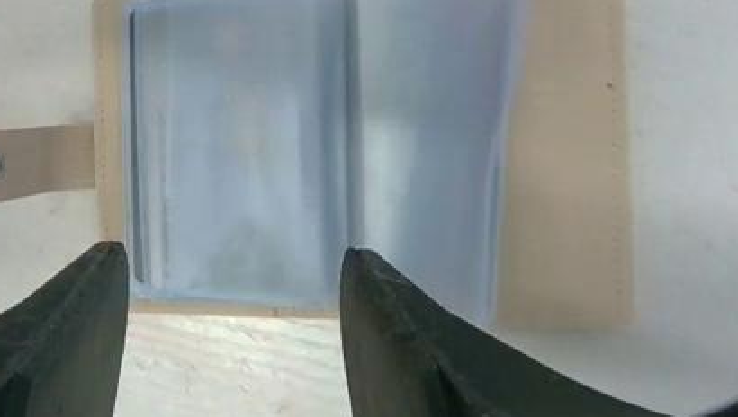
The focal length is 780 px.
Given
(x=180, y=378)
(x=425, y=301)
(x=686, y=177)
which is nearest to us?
(x=425, y=301)

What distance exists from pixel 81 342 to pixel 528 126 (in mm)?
161

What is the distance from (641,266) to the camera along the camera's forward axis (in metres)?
0.235

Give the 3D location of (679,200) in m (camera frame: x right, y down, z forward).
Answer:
(0.085, -0.003, 0.232)

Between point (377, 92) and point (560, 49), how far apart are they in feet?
0.174

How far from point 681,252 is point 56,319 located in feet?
0.607

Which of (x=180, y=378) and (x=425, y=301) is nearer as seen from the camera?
(x=425, y=301)

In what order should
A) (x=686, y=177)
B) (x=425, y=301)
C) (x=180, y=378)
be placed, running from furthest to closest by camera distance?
(x=180, y=378)
(x=686, y=177)
(x=425, y=301)

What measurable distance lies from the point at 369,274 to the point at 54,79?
168 mm

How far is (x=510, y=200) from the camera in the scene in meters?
0.236

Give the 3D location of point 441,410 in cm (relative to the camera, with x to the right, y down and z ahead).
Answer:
(0.7, 2.0, 8.0)

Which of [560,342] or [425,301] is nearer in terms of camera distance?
[425,301]

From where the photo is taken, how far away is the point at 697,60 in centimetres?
22.8

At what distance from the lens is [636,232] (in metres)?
0.234

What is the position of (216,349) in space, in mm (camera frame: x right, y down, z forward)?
(-49, 45, 250)

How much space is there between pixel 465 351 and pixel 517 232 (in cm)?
14.5

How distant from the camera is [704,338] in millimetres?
235

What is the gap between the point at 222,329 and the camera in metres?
0.250

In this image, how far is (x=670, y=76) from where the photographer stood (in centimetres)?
22.9

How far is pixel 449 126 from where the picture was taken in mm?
236

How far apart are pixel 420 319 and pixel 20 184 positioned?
0.530 ft

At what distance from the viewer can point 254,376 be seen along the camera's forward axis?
0.250m

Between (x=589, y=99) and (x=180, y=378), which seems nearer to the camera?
(x=589, y=99)
